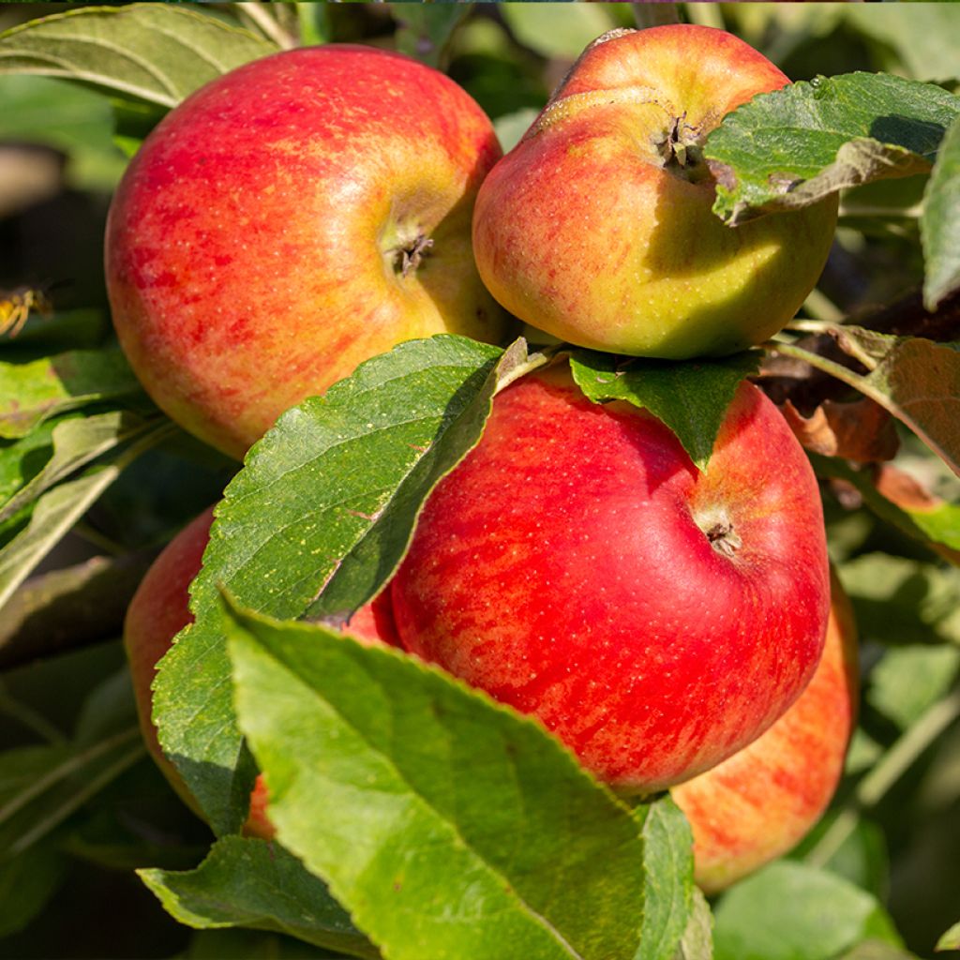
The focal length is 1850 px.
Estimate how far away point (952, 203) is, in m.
0.264
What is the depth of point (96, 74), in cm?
41.5
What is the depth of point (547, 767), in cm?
26.7
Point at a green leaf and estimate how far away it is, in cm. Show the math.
Position in the image: (320, 531)
Edges: (166, 750), (450, 338)
Span in pixels = sqrt((450 - 166)^2 + (750 - 338)^2) = 500 px
Real span ≈ 8.3 cm
Distance from the camera = focal length * real span / span in pixels = 1850 * 8.3 / 500 = 30.7 cm
